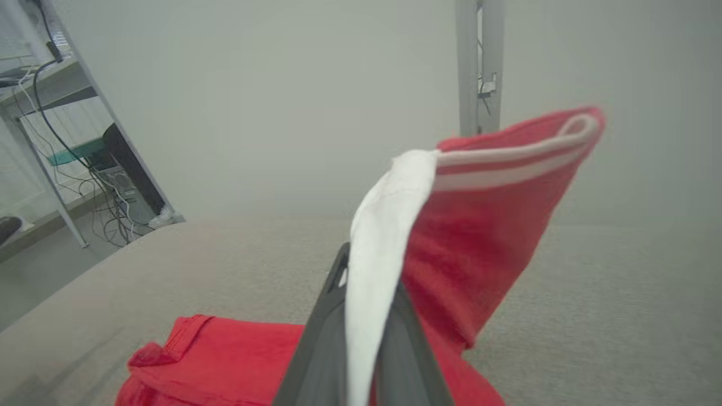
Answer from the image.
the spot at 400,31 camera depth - 51 cm
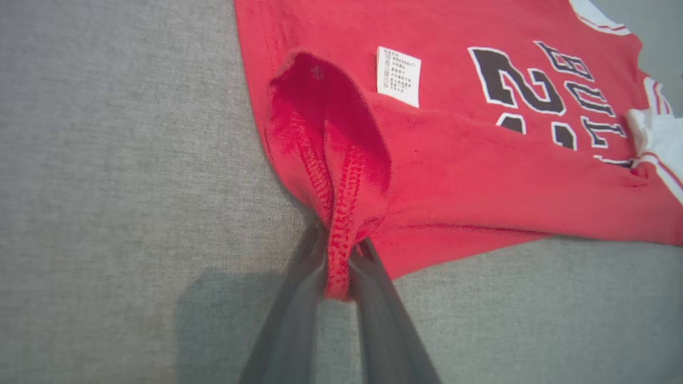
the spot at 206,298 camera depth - 10 cm
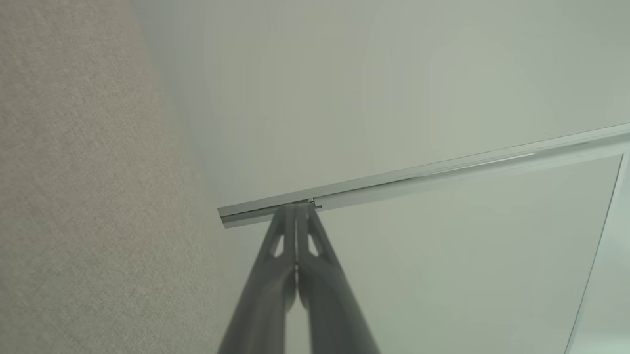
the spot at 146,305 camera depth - 22 cm
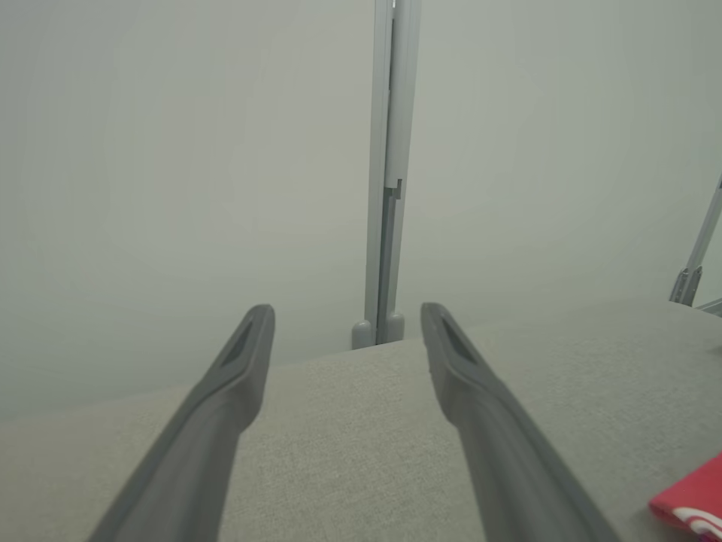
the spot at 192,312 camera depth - 57 cm
